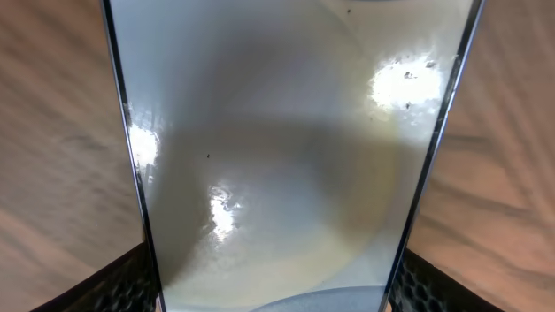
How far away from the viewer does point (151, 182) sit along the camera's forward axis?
80 millimetres

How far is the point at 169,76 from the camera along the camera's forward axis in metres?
0.069

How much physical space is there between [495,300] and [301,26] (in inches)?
4.96

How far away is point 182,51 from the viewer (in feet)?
0.219

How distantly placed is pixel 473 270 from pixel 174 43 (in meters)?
0.123

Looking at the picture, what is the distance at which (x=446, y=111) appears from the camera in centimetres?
7.5

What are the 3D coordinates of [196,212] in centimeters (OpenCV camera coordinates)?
(-2.3, 1.6, 8.3)

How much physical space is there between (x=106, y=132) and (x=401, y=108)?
0.080 meters

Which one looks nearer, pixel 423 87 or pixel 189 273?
pixel 423 87

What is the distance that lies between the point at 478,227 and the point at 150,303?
10.9 centimetres

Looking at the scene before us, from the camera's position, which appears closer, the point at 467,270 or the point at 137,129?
the point at 137,129

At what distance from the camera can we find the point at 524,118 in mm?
79

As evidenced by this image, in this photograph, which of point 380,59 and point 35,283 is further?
point 35,283

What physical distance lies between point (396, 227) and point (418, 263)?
1.2cm

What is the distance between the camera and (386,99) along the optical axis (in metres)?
0.072

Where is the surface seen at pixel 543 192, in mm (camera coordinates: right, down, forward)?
(84, 11, 90)

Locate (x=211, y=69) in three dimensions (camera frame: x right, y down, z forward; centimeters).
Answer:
(-1.6, -2.0, 6.8)

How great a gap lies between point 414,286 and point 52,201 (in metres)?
0.110

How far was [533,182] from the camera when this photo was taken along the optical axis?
8.8 cm

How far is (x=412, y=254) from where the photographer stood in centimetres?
8.0

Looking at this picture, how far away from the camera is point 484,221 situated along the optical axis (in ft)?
0.309
